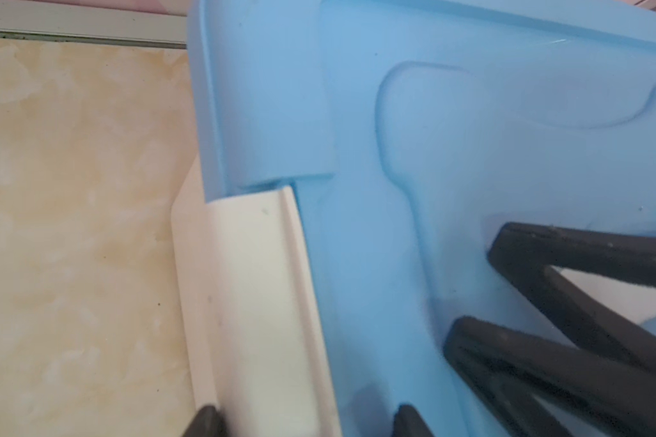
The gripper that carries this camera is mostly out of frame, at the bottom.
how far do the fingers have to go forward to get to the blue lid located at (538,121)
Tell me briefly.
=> Roughly 91 millimeters ahead of the tips.
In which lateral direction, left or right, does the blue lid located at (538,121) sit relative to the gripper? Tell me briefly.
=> Right, no doubt.
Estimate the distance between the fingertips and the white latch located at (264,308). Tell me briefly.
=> roughly 29 millimeters
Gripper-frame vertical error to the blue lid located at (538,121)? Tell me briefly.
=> The gripper should go 36 millimeters up.
